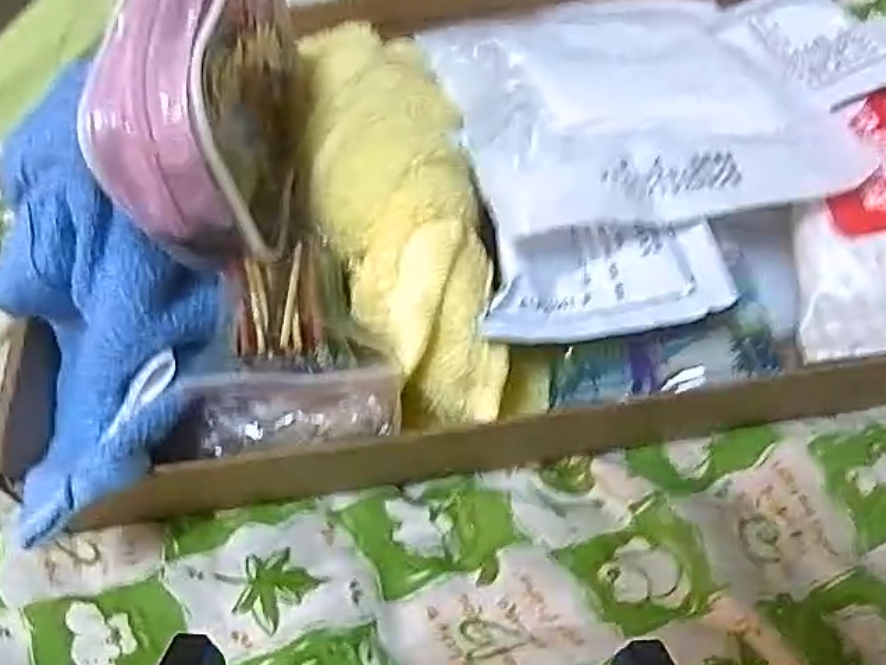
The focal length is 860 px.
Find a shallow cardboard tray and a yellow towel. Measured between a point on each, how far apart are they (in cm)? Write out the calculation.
Shallow cardboard tray: pixel (564, 425), depth ≈ 21.7 cm
Yellow towel: pixel (398, 198), depth ≈ 21.8 cm
Difference in the image plane ≈ 7.3 cm
Depth difference = 21.8 − 21.7 = 0.1 cm
Total distance = √(difference in the image plane² + depth difference²) = √(7.3² + 0.1²) = 7.3 cm
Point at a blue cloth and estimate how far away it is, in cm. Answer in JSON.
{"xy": [103, 281], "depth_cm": 20.6}
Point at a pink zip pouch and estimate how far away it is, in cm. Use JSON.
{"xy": [182, 100], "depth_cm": 18.1}
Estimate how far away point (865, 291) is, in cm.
21.9
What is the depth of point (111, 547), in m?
0.23
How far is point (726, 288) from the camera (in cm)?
20.8
